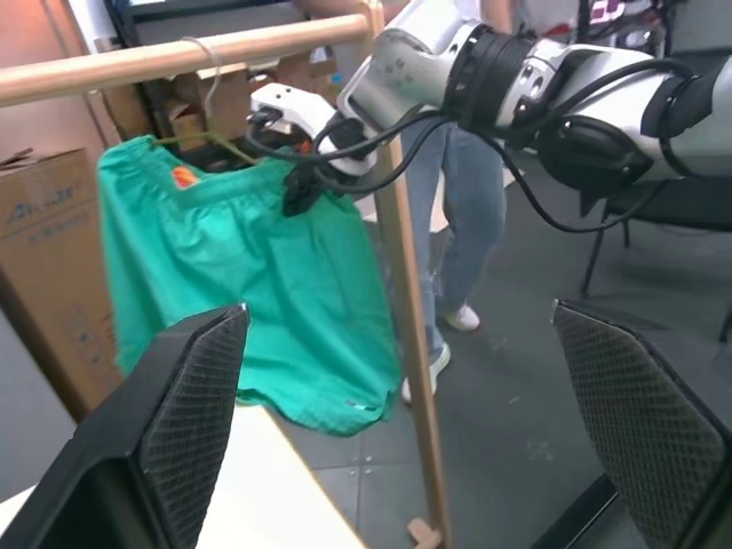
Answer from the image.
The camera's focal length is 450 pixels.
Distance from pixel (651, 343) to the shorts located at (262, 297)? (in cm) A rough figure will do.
42 cm.

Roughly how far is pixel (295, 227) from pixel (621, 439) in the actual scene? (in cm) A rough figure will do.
41 cm.

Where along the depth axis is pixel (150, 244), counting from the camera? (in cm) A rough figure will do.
43 cm.

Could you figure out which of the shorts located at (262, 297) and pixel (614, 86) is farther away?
The shorts located at (262, 297).

